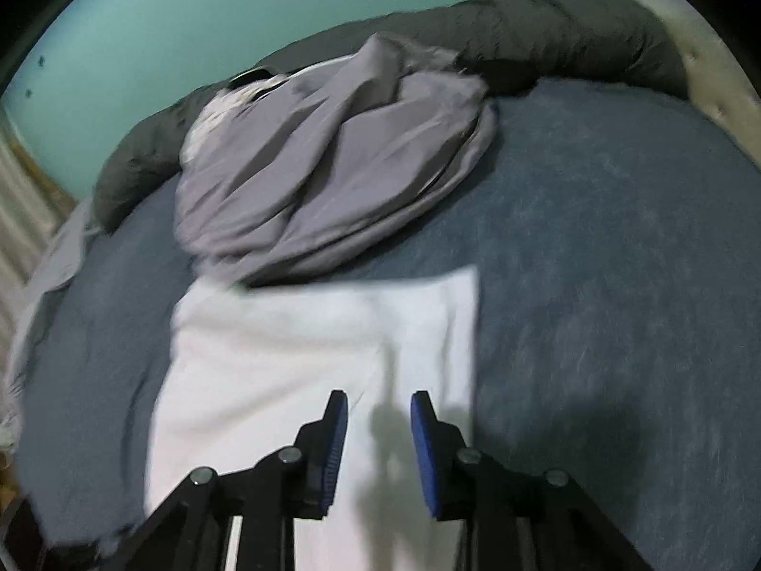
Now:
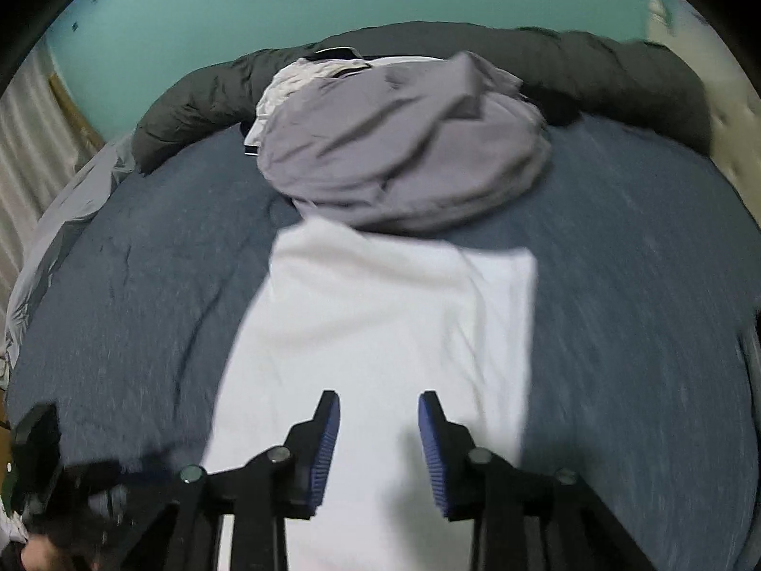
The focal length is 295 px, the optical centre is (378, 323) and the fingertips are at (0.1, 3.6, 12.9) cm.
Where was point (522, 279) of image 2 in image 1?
[456, 309]
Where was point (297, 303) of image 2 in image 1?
[199, 384]
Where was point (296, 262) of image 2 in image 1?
[191, 336]
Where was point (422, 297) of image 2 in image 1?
[318, 363]
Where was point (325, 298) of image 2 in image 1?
[218, 378]
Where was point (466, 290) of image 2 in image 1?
[377, 340]
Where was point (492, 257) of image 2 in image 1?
[414, 286]
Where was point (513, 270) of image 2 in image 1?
[442, 299]
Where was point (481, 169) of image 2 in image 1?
[400, 167]
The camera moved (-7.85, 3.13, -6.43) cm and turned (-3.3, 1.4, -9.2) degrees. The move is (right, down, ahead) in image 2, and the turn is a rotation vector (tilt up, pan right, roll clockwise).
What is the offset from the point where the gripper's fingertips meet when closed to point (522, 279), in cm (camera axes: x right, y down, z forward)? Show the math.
Match in image 1: (456, 309)
Lens distortion: too large to triangulate
Estimated depth ≈ 22.8 cm
Right of the camera ≈ 12.3 cm
Down from the camera ≈ -3.8 cm
Offset = (right, down, depth) - fingertips = (12.3, -3.8, 22.8) - (0.1, 3.6, 12.9) = (12.2, -7.4, 9.9) cm
Between the fingers? no
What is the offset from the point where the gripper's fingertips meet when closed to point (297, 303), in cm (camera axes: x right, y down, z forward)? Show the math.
Match in image 1: (199, 384)
Lens distortion: too large to triangulate
Estimated depth ≈ 25.6 cm
Right of the camera ≈ -7.2 cm
Down from the camera ≈ -1.8 cm
Offset = (right, down, depth) - fingertips = (-7.2, -1.8, 25.6) - (0.1, 3.6, 12.9) = (-7.3, -5.4, 12.7) cm
Between the fingers? no
